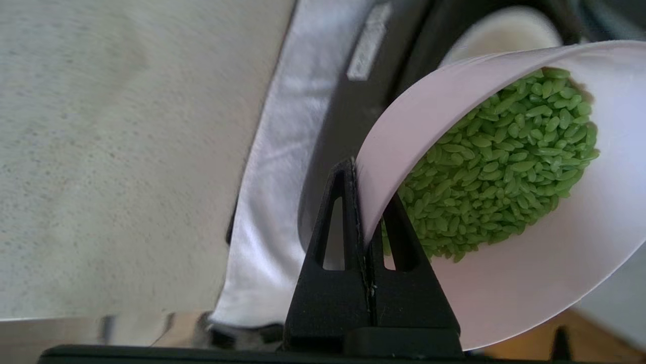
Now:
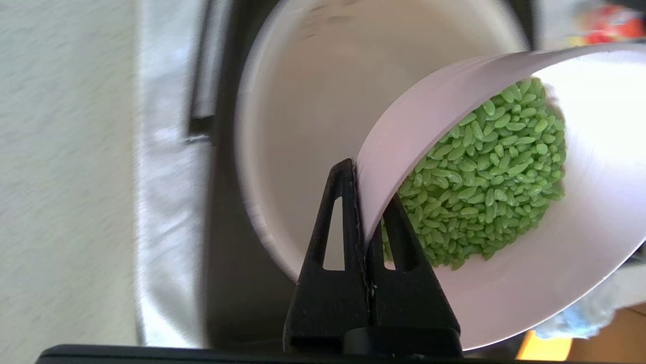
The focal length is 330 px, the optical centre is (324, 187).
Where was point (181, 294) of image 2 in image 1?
[272, 212]
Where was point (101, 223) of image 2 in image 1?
[227, 139]
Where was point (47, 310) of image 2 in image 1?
[175, 198]
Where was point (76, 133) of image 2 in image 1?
[230, 63]
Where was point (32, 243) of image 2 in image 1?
[178, 142]
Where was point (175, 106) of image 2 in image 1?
[307, 62]
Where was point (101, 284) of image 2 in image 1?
[214, 188]
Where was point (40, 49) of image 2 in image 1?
out of view
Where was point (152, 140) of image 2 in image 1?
[283, 84]
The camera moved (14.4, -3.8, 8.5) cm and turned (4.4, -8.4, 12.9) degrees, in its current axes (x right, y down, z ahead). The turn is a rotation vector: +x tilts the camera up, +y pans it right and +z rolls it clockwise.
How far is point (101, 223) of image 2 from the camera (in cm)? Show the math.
In image 1: (227, 139)
Lens distortion: small
Corrected for the turn = (227, 139) rotated by (-4.4, 8.4, -12.9) degrees = (273, 182)
Shift in x = 273 − 101 = 172 px
Pixels from centre = 273 − 324 = -51 px
Depth = (focal length × move right − pixels from centre × move ahead) / shift = (330 × 14.4 − (-51) × 8.5) / 172 = (4752 − (-433.5)) / 172 = 5185.5 / 172 = 30.1 cm
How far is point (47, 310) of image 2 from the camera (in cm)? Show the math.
In image 1: (175, 198)
Lens distortion: small
Corrected for the turn = (175, 198) rotated by (-4.4, 8.4, -12.9) degrees = (237, 248)
Shift in x = 237 − 47 = 190 px
Pixels from centre = 237 − 324 = -87 px
Depth = (focal length × move right − pixels from centre × move ahead) / shift = (330 × 14.4 − (-87) × 8.5) / 190 = (4752 − (-739.5)) / 190 = 5491.5 / 190 = 28.9 cm
